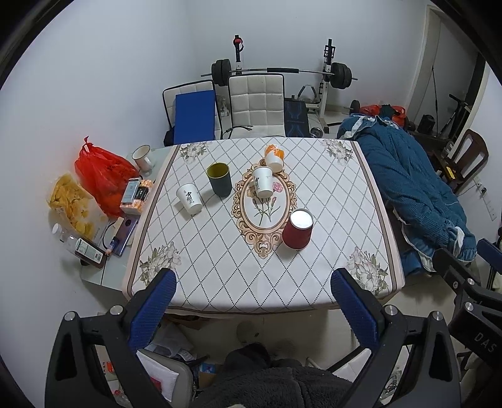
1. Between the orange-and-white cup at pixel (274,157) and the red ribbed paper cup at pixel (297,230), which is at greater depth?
the orange-and-white cup
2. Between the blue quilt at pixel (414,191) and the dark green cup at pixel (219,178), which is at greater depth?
the blue quilt
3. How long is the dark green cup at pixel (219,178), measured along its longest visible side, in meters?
approx. 0.119 meters
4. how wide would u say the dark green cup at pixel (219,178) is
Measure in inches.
approx. 2.6 inches
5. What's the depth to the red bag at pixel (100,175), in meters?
approx. 0.533 meters
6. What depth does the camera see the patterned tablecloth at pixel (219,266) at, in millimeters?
approx. 511 millimeters
